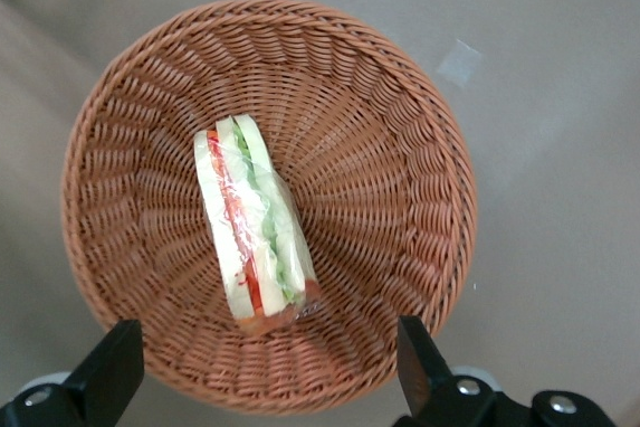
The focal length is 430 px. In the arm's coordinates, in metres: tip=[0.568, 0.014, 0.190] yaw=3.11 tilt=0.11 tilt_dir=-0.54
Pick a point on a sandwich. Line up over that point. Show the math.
Sandwich: pixel (252, 226)
Where the gripper would land: (292, 236)
Offset right in the picture ≈ -0.024 m
Offset up in the picture ≈ 0.005 m
Picture right, in the arm's axes = (cos(yaw), sin(yaw)) = (cos(3.11), sin(3.11)) = (-1.000, 0.032)
Picture up, in the arm's axes = (-sin(yaw), cos(yaw)) = (-0.032, -1.000)
Move = offset right · picture right + offset up · picture up = -0.024 · (-1.000, 0.032) + 0.005 · (-0.032, -1.000) = (0.024, -0.006) m
New position = tip + move = (0.568, 0.014) + (0.024, -0.006) = (0.592, 0.008) m
Length of the move = √(0.024² + (-0.006)²) = 0.025 m
Lined up to begin with (within 0.02 m)? 0.025 ≥ 0.02, so no
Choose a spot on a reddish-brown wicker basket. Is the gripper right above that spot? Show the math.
Reddish-brown wicker basket: pixel (385, 181)
Where the gripper would land: (292, 236)
Offset right in the picture ≈ 0.062 m
Offset up in the picture ≈ 0.020 m
Picture right, in the arm's axes = (cos(yaw), sin(yaw)) = (cos(3.11), sin(3.11)) = (-1.000, 0.032)
Picture up, in the arm's axes = (-sin(yaw), cos(yaw)) = (-0.032, -1.000)
Move = offset right · picture right + offset up · picture up = 0.062 · (-1.000, 0.032) + 0.020 · (-0.032, -1.000) = (-0.063, -0.018) m
New position = tip + move = (0.568, 0.014) + (-0.063, -0.018) = (0.505, -0.004) m
Length of the move = √((-0.063)² + (-0.018)²) = 0.066 m
Lined up (within 0.02 m)? 0.066 ≥ 0.02, so no
